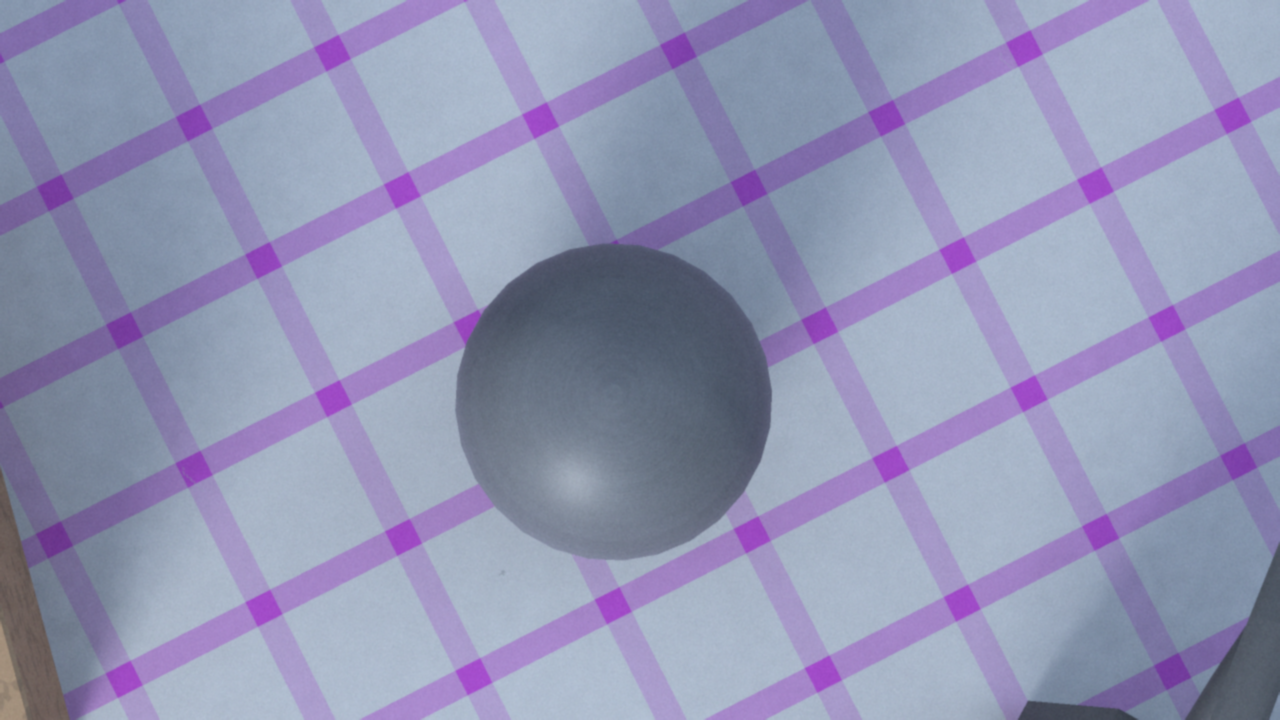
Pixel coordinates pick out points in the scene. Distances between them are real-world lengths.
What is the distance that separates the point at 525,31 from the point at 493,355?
0.079m

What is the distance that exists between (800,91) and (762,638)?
102 millimetres

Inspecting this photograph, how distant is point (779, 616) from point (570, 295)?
0.274 ft

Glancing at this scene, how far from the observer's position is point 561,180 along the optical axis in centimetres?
80.6

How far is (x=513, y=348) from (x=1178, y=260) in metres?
0.134

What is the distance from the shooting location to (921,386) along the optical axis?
0.804 m

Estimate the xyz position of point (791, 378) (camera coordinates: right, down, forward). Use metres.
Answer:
(0.028, 0.003, 0.804)

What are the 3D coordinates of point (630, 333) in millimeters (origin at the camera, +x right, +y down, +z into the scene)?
(-2, -5, 749)

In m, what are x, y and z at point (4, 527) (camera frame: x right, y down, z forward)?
(-0.115, 0.030, 0.782)

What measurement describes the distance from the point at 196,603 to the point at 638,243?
0.106 m

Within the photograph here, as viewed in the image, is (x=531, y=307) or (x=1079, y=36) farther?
(x=1079, y=36)

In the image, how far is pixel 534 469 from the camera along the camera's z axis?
753mm

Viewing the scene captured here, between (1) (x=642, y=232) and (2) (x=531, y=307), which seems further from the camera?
(1) (x=642, y=232)

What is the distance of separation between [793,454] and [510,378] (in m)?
0.073

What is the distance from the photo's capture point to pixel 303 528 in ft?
2.629

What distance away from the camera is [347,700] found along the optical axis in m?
0.799

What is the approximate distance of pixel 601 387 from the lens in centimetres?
74.7

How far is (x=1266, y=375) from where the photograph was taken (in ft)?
2.639

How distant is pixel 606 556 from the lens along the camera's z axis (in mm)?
768

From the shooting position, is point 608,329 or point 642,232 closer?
point 608,329

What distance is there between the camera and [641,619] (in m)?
0.801
